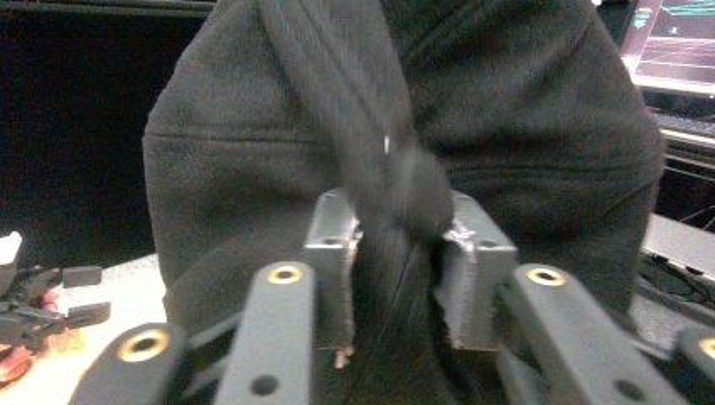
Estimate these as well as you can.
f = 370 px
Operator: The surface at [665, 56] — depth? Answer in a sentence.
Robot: The surface at [665, 56] sits about 121.3 centimetres away.
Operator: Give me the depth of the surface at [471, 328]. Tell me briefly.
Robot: Maybe 8.2 centimetres.
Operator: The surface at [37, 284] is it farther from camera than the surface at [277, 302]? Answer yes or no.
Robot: yes
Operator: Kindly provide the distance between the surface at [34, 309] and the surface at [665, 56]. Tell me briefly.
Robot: Approximately 171.1 centimetres.
